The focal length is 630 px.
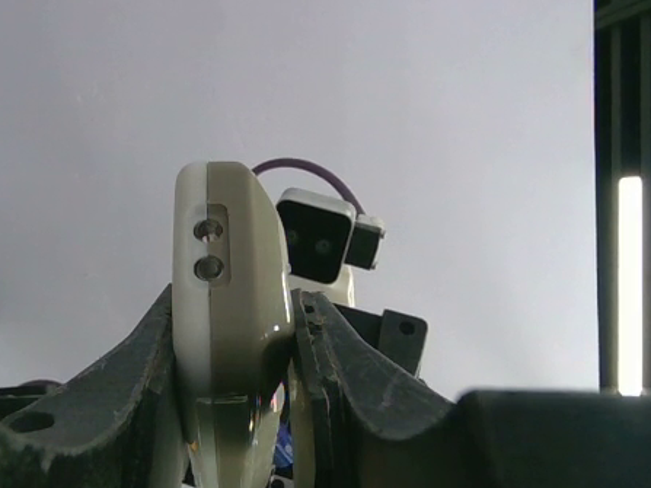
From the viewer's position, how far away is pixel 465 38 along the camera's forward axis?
0.96 metres

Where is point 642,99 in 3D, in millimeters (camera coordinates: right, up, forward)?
(1237, 569, 2580)

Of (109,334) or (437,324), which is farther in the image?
(437,324)

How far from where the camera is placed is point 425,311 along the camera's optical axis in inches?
37.89

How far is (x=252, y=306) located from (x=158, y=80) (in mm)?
787

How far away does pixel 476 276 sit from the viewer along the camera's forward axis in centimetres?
98.5

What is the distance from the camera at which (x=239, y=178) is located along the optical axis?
0.387 ft

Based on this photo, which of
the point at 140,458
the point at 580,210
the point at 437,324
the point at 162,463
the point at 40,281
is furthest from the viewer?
the point at 580,210

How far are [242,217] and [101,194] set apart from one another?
757 mm

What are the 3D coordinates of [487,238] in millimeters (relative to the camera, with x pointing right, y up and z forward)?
(242, 10, 987)

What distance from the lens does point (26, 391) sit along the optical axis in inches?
20.50

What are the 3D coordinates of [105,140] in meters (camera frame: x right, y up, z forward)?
(-0.294, 0.138, 0.811)

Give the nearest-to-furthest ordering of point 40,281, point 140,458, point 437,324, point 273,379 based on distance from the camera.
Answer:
point 140,458, point 273,379, point 40,281, point 437,324

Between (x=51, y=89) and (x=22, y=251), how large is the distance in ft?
0.71

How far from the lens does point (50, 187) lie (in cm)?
79.2

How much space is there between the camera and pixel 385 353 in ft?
0.99

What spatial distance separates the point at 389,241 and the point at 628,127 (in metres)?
2.18

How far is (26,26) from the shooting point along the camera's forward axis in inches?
30.43

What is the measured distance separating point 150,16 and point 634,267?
7.680 feet

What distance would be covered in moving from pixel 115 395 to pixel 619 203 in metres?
2.90

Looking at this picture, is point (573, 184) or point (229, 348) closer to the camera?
point (229, 348)

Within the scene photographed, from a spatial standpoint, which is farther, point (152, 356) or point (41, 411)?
point (152, 356)

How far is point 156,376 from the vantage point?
0.09 m
